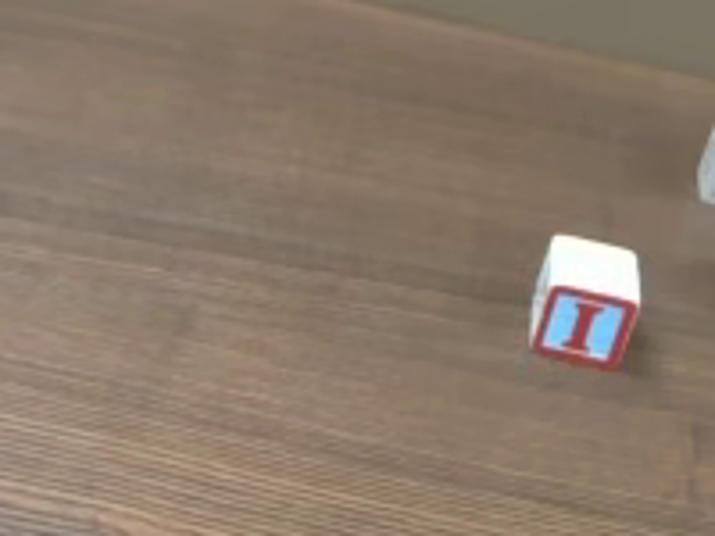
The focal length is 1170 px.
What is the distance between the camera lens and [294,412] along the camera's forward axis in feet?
1.145

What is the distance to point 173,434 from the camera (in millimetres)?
334

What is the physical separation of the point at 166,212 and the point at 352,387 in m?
0.108

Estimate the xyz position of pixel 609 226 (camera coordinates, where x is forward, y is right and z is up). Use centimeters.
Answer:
(46.6, 10.2, 1.7)

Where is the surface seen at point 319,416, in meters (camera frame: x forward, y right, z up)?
(0.350, -0.011, -0.044)

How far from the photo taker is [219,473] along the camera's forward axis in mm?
326

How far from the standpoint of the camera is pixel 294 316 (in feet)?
1.272

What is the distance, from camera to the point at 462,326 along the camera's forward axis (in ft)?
1.303

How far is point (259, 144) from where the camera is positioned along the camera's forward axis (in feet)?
1.555

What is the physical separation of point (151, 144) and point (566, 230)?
0.167m

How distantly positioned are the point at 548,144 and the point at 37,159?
0.721ft

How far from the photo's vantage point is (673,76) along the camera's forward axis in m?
0.599

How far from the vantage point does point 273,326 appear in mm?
381

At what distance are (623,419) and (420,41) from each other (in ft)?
0.896

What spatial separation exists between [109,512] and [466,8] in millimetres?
385

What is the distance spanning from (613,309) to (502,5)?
0.897 ft

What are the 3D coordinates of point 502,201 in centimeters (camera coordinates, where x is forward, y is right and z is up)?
(46.8, 5.9, 2.7)

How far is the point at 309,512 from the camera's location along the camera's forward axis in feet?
1.046
